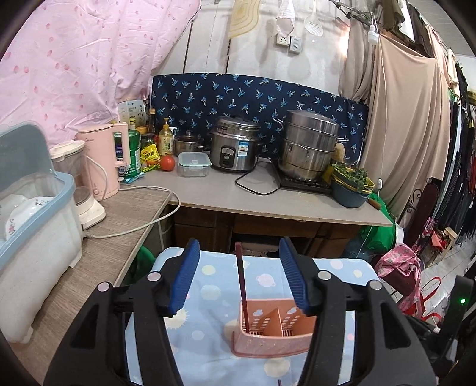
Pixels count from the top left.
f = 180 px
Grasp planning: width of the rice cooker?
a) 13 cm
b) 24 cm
b) 24 cm
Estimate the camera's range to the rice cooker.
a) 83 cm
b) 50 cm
a) 83 cm
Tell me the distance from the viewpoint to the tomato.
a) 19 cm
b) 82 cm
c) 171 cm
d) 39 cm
b) 82 cm
